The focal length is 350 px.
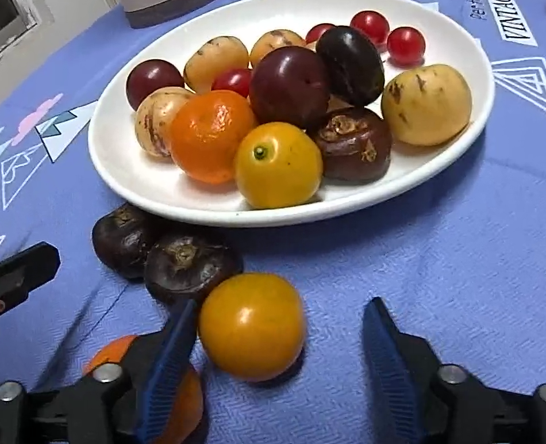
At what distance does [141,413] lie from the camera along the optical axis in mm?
68

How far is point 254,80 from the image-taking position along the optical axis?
0.494ft

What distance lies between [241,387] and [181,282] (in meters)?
0.048

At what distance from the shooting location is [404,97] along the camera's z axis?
140mm

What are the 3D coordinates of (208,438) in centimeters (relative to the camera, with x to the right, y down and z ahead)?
(-2.5, 8.3, 11.6)

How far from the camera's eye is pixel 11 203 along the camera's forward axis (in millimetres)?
242

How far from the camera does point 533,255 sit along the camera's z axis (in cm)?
12.7

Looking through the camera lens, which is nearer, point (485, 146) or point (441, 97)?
point (441, 97)

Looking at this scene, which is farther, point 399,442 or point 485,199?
point 485,199

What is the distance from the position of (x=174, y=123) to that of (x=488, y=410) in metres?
0.168

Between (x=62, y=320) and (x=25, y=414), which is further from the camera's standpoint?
(x=62, y=320)

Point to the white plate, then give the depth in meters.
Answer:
(480,108), 0.141 meters

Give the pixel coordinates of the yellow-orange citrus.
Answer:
[252,325]

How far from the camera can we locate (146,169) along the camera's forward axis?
7.70 inches

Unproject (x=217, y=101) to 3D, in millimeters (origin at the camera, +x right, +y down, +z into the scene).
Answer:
(-26, -56, 156)

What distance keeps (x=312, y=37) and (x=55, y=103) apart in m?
0.310

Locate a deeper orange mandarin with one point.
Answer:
(175, 408)

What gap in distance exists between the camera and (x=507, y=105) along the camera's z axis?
0.603 ft

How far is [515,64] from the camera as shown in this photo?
209 mm

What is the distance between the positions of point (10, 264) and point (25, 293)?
0.013 meters
